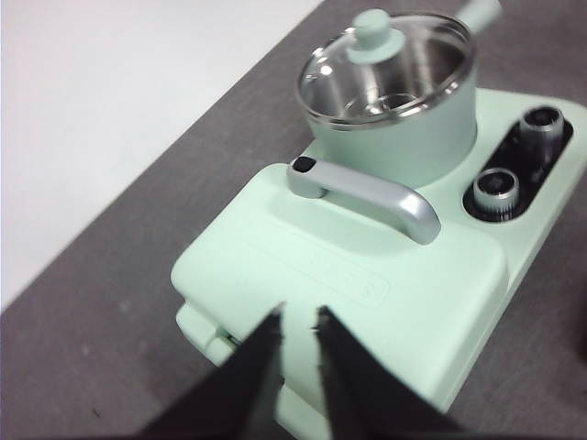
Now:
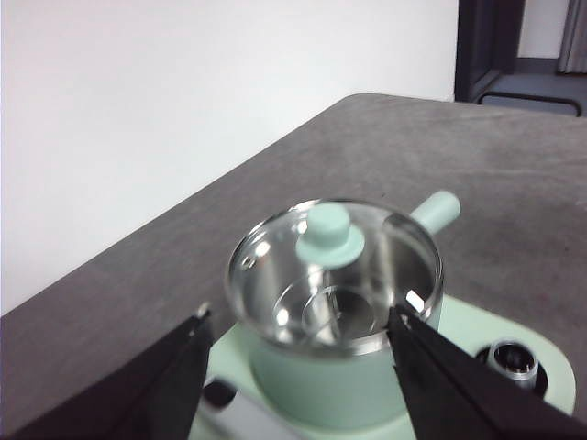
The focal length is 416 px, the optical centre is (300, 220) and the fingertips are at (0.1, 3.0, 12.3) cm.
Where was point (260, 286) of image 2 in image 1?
[327, 100]
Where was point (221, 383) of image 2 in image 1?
[305, 158]
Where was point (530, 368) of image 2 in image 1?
[555, 121]
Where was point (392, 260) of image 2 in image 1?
[429, 63]
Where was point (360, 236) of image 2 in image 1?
[401, 35]
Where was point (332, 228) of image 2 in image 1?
[375, 27]
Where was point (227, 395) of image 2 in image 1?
[311, 162]
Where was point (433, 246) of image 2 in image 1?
[463, 33]
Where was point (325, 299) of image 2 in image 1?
[380, 105]
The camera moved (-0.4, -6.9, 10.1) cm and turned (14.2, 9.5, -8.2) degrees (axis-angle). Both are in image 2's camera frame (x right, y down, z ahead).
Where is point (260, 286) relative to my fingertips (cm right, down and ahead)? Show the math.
Match in image 1: (327, 100)
Lens distortion: small
With the camera's turn undone = (327, 100) rotated by (-14.2, -9.5, 8.2) degrees = (267, 206)
Shift in y = 206 - 286 = -80 px
Pixels from centre = 206 - 220 = -14 px
Depth = (focal length * move down - pixels from centre * move ahead) / shift = (416 * (-6.9) - (-14) * 10.1) / (-80) = (-2870.4 - (-141.4)) / (-80) = -2729 / (-80) = 34.1 cm
Right of the camera = (x - centre x) * depth / focal length = (260 - 300) * 34.1 / 416 = -3.3 cm
Down from the camera = (y - centre y) * depth / focal length = (286 - 220) * 34.1 / 416 = 5.4 cm
From the fingertips = (right, down, depth) - fingertips = (-3.3, 5.4, 34.1) - (0.1, 3.0, 12.3) = (-3.4, 2.4, 21.8) cm
If I closed now, would that point be between the fingertips? no
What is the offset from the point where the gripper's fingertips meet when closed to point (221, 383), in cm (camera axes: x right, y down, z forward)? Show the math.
Match in image 1: (305, 158)
Lens distortion: small
With the camera's turn undone = (305, 158) rotated by (-14.2, -9.5, 8.2) degrees = (237, 258)
Shift in y = 258 - 383 = -125 px
Pixels from centre = 258 - 220 = 38 px
Depth = (focal length * move down - pixels from centre * move ahead) / shift = (416 * (-6.9) - 38 * 10.1) / (-125) = (-2870.4 - 383.8) / (-125) = -3254.2 / (-125) = 26.0 cm
Right of the camera = (x - centre x) * depth / focal length = (221 - 300) * 26.0 / 416 = -4.9 cm
Down from the camera = (y - centre y) * depth / focal length = (383 - 220) * 26.0 / 416 = 10.2 cm
From the fingertips = (right, down, depth) - fingertips = (-4.9, 10.2, 26.0) - (0.1, 3.0, 12.3) = (-5.0, 7.2, 13.7) cm
If I closed now, would that point be between the fingertips? no
